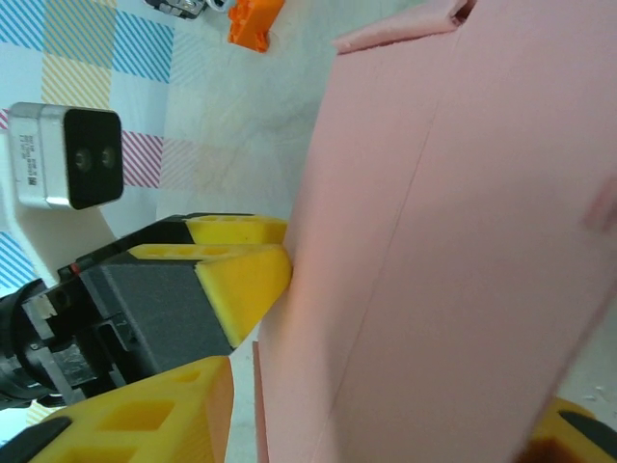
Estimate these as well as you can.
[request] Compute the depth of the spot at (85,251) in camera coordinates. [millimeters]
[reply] approx. 178 mm
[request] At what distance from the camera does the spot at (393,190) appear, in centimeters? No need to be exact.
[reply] approx. 9 cm
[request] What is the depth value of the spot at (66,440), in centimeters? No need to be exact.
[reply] approx. 6 cm
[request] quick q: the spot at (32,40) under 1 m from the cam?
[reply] yes
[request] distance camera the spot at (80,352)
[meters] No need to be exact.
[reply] approx. 0.14 m
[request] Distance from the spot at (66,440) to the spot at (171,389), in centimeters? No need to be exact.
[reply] approx. 2 cm
